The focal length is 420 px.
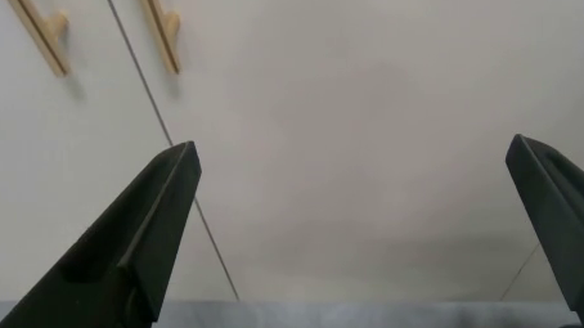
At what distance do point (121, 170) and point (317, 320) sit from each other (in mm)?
513

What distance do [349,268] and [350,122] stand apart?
289mm

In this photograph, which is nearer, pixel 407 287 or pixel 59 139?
pixel 59 139

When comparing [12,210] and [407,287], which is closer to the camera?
[12,210]

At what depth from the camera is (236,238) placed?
0.539 m

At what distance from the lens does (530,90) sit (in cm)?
32.9

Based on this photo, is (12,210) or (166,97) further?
(12,210)

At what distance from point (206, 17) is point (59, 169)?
0.256 m

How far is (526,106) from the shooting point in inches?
13.49

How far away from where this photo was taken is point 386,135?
380 mm

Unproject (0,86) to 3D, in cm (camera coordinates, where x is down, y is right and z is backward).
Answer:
(-6.3, -23.8, -36.3)

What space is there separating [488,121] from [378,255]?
0.261 m

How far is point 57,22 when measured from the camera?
309 mm

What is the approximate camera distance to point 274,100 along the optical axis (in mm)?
356

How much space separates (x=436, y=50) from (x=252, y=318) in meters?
0.668

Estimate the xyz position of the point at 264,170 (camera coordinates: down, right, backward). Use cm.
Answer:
(0.7, -2.7, -42.8)

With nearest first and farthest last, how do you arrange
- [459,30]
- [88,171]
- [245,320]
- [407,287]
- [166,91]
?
[459,30] < [166,91] < [88,171] < [407,287] < [245,320]

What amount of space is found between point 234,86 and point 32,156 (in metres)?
0.234

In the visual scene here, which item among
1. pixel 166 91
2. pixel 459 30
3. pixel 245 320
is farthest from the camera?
pixel 245 320

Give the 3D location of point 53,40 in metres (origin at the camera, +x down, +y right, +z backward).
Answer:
(-0.087, -0.167, -0.309)

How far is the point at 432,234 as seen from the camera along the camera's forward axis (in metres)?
0.512

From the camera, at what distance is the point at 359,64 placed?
0.321 m

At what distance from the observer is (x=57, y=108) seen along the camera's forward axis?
0.379 meters
